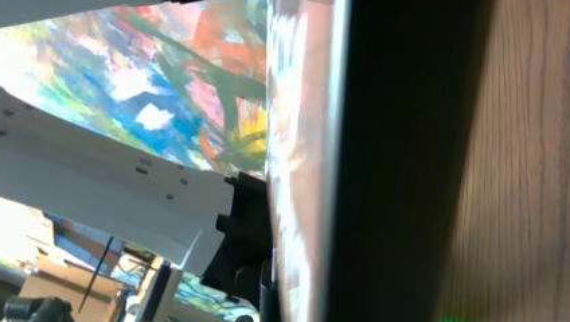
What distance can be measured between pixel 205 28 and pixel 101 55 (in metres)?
0.33

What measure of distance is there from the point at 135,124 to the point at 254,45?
54.5 cm

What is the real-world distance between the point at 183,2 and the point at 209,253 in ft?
0.52

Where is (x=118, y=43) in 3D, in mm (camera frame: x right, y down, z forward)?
(-404, -284, 1054)

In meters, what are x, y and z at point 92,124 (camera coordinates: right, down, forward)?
(-0.614, -0.115, 1.363)

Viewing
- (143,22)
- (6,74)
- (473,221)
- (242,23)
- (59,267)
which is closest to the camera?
(473,221)

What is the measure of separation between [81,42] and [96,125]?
1.142 feet

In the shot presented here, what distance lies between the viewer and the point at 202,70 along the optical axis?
1054 millimetres

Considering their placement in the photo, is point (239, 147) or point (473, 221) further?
point (239, 147)

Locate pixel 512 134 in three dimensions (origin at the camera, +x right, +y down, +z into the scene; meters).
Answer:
(0.169, -0.020, 0.335)

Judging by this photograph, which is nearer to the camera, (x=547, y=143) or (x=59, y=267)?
(x=547, y=143)

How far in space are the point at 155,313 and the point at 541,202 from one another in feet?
4.03

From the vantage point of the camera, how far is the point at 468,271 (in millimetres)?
313

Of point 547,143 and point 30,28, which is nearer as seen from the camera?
point 547,143

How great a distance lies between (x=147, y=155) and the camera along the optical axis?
29.6 cm

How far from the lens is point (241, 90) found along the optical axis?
1076 mm

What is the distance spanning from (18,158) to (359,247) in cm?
27.2

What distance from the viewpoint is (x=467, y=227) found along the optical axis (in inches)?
13.18

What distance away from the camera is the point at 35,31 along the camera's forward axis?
1.10 m

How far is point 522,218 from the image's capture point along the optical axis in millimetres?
292

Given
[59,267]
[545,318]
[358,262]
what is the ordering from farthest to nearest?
[59,267] > [545,318] > [358,262]

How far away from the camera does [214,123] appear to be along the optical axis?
3.968 ft

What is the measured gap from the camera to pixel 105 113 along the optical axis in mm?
1297
